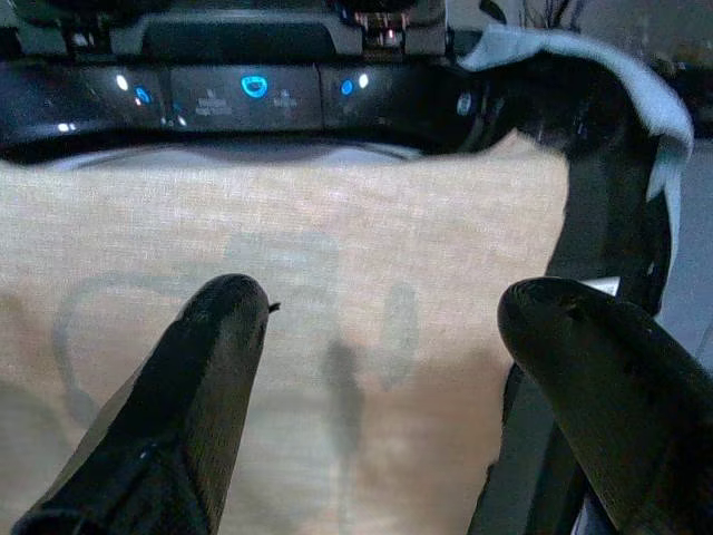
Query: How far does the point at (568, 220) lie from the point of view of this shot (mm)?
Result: Around 189 millimeters.
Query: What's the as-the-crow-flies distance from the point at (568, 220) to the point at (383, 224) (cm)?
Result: 8.0 centimeters
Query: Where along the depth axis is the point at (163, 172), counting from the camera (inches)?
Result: Estimated at 6.7 inches.
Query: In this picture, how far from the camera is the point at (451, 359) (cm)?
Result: 19.7 centimeters, roughly.
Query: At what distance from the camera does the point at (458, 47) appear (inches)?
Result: 18.3 inches, roughly.
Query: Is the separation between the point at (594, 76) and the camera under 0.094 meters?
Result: Nope
